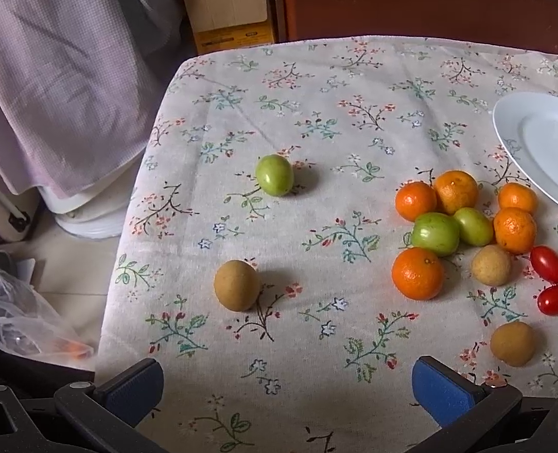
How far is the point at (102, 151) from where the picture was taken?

582 millimeters

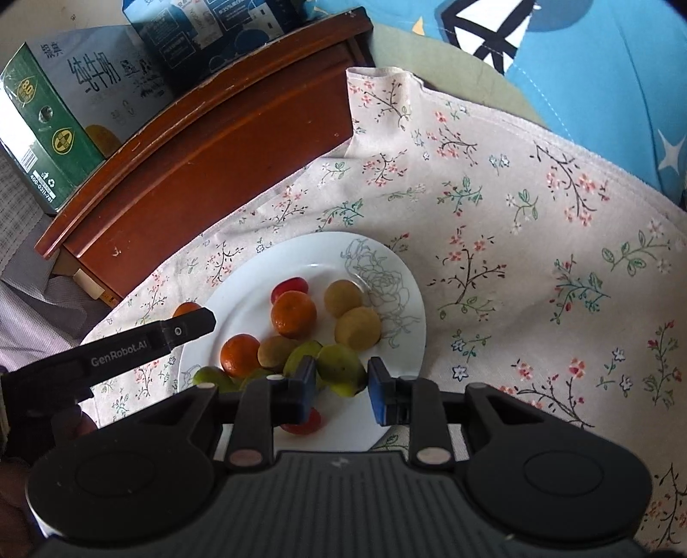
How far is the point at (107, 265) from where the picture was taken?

353 millimeters

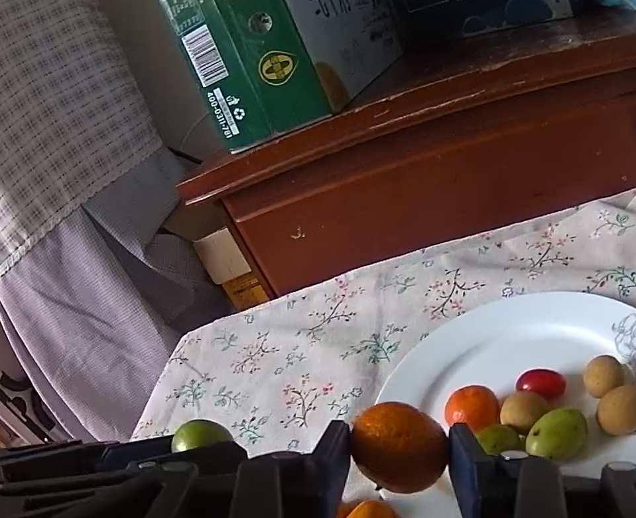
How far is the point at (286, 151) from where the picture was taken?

434 millimeters

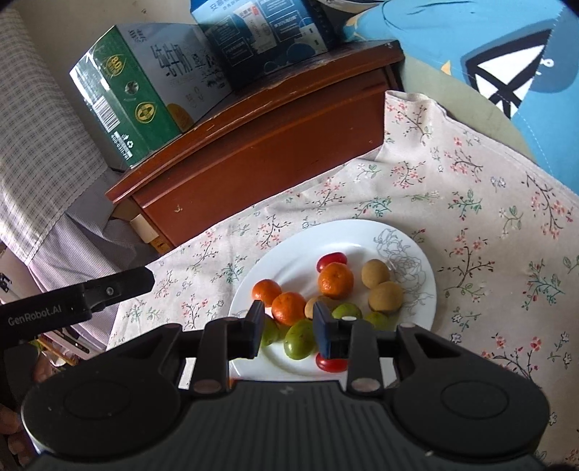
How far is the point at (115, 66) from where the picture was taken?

247 millimeters

